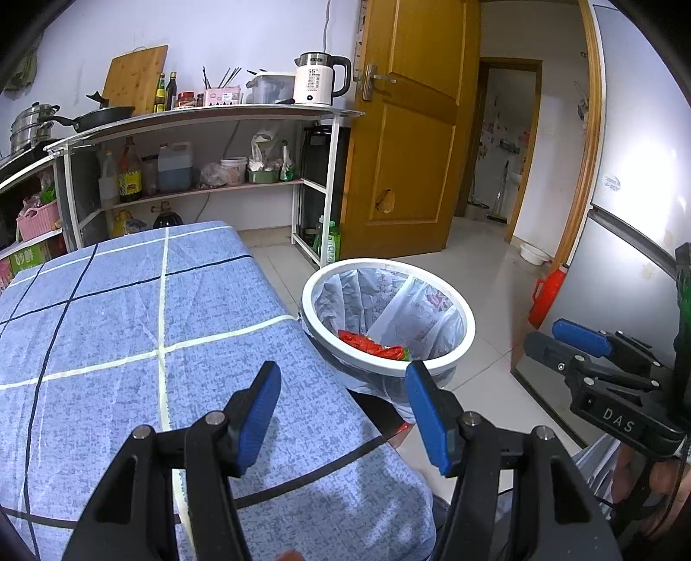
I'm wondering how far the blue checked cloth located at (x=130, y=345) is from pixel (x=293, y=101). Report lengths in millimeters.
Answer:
842 mm
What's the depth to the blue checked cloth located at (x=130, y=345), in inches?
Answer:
7.8 in
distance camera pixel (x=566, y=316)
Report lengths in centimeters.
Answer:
56.5 cm
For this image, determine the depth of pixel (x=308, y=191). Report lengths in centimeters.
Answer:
120.9 cm
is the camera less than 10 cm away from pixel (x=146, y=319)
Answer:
no
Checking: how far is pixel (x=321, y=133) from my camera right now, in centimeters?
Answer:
114.9 cm
